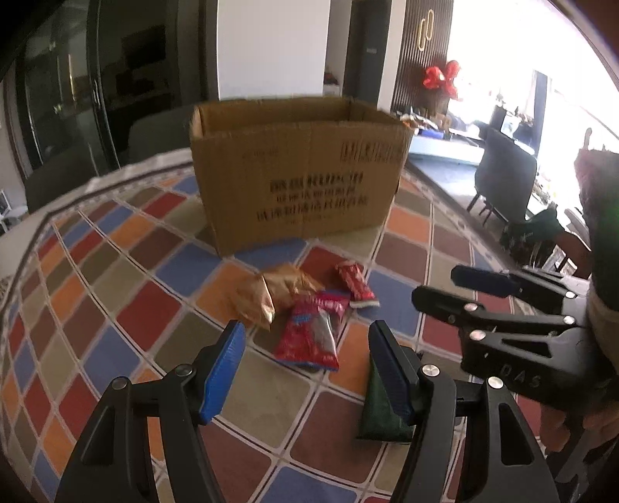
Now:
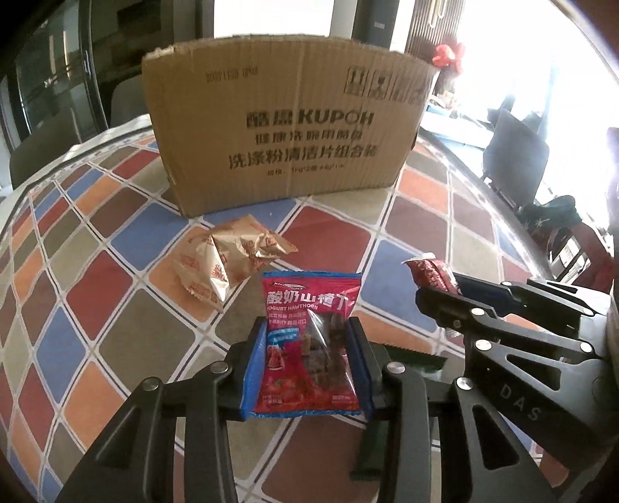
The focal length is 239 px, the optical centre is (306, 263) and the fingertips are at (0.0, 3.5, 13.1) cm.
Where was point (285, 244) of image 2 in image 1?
[315, 283]
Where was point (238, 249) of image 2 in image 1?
[282, 286]
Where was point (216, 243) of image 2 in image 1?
[266, 282]
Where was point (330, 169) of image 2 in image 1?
[331, 217]
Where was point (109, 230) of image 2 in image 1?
[150, 264]
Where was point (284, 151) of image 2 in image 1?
[297, 206]
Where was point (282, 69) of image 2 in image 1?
[295, 148]
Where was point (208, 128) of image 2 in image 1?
[242, 193]
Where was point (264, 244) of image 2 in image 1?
[300, 284]
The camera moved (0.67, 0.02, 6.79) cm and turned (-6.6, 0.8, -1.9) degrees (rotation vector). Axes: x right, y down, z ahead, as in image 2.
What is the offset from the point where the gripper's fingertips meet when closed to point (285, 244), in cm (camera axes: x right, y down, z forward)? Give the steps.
Same point in image 1: (315, 283)
Lens distortion: too large to triangulate
Depth: about 14.8 cm
Right of the camera = (x - centre x) * depth / focal length = (285 - 306) * 14.8 / 239 = -1.3 cm
Down from the camera = (y - centre y) * depth / focal length = (244 - 263) * 14.8 / 239 = -1.2 cm
From the fingertips = (right, down, depth) - fingertips = (-1.3, -1.2, 14.8) - (0.0, 3.5, 13.1) = (-1.3, -4.7, 1.7) cm
Is that point where the fingertips would close? no
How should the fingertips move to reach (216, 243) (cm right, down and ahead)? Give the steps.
Same point in image 1: (266, 282)
Lens distortion: too large to triangulate
Depth: about 13.7 cm
Right of the camera: about -5.4 cm
Down from the camera: about -1.2 cm
From the fingertips = (right, down, depth) - fingertips = (-5.4, -1.2, 13.7) - (0.0, 3.5, 13.1) = (-5.4, -4.7, 0.6) cm
Is that point where the fingertips would close? no
